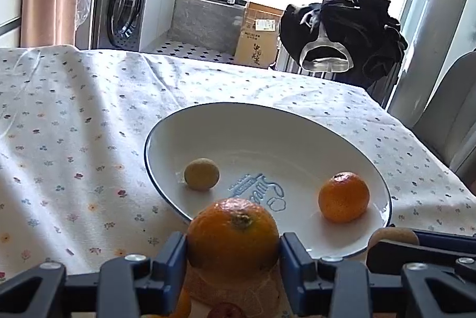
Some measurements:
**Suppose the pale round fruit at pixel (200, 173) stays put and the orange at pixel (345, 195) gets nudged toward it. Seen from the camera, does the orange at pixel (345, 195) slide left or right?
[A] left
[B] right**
A

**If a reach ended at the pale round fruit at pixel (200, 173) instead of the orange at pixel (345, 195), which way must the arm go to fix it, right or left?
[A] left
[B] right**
B

